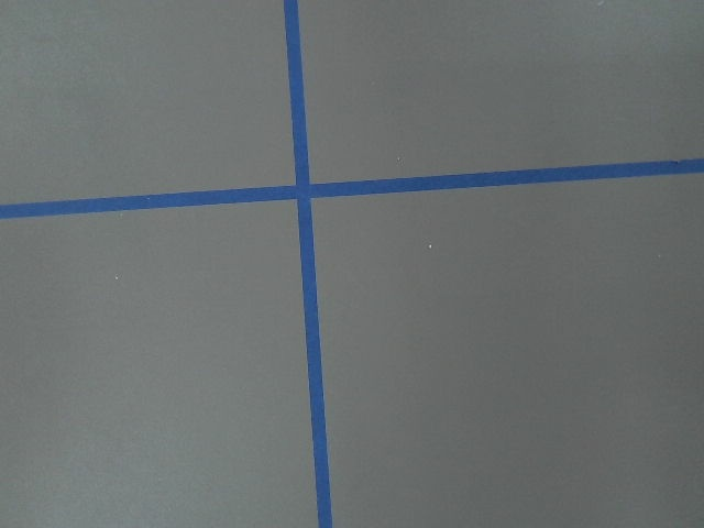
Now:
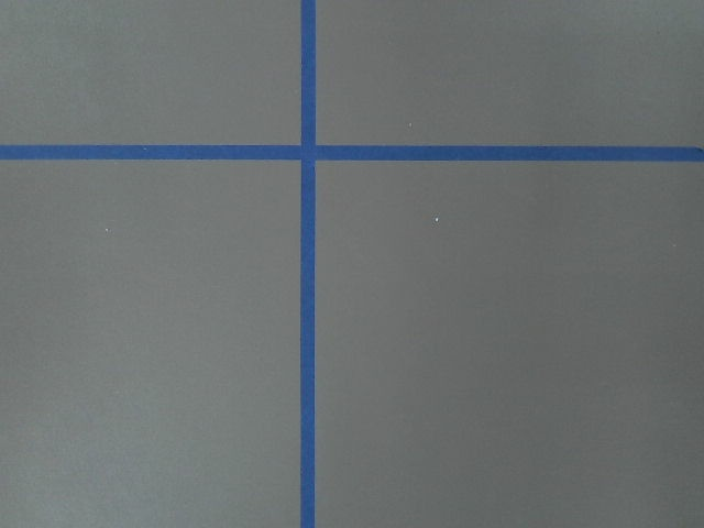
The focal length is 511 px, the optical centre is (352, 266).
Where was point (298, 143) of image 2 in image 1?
[293, 183]
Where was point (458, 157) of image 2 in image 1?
[446, 186]
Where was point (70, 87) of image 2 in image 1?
[74, 145]
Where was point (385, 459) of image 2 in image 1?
[397, 480]
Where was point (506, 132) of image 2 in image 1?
[490, 159]
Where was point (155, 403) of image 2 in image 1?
[172, 440]
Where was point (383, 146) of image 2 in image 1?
[374, 181]
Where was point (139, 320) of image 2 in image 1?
[152, 362]
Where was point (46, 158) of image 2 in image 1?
[55, 214]
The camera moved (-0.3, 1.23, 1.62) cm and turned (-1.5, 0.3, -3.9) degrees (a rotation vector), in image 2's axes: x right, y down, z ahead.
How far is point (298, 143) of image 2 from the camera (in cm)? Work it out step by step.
In image 1: (293, 183)
Lens distortion: small
Corrected for the turn = (293, 183) rotated by (1.5, -0.3, 3.9) degrees = (296, 165)
Disparity in y = 165 - 143 = 22 px
Pixels from centre = 165 - 266 = -101 px
Depth = (focal length * move down - pixels from centre * move ahead) / disparity = (511 * 1.23 - (-101) * 1.62) / 22 = (628.53 - (-163.62)) / 22 = 792.15 / 22 = 36.0 cm
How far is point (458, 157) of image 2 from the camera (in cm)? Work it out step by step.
In image 1: (446, 186)
Lens distortion: small
Corrected for the turn = (446, 186) rotated by (1.5, -0.3, 3.9) degrees = (449, 179)
Disparity in y = 179 - 157 = 22 px
Pixels from centre = 179 - 266 = -87 px
Depth = (focal length * move down - pixels from centre * move ahead) / disparity = (511 * 1.23 - (-87) * 1.62) / 22 = (628.53 - (-140.94)) / 22 = 769.47 / 22 = 35.0 cm
